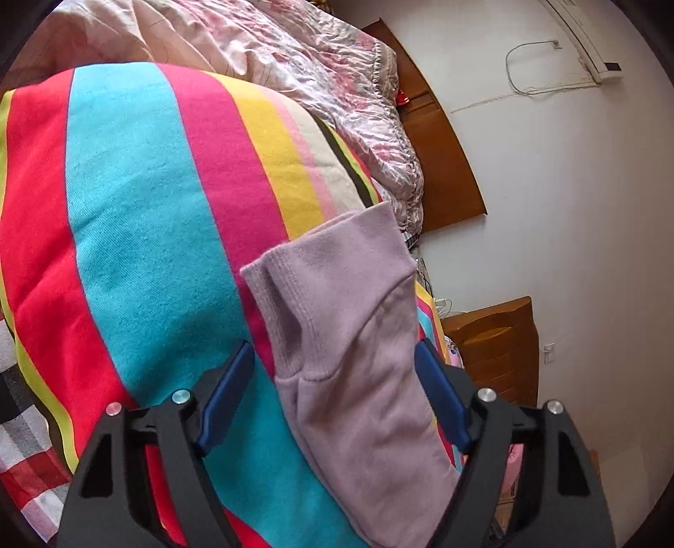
> For this photo, is point (522, 148) or point (236, 171) closer to the camera? Answer in JSON.
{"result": "point (236, 171)"}
> Between point (522, 148) and point (460, 326), how far is it, in mm? Answer in JSON.
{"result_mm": 1206}
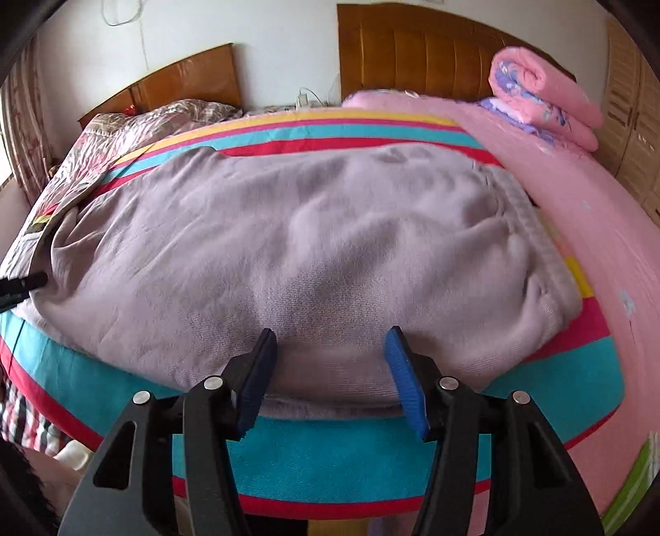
> For this photo, is point (513, 231) or point (505, 407) closer to the camera? Answer in JSON.
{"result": "point (505, 407)"}
> Between point (500, 405) and point (389, 341), how far is it, in mm? Answer in JSON.
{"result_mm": 57}
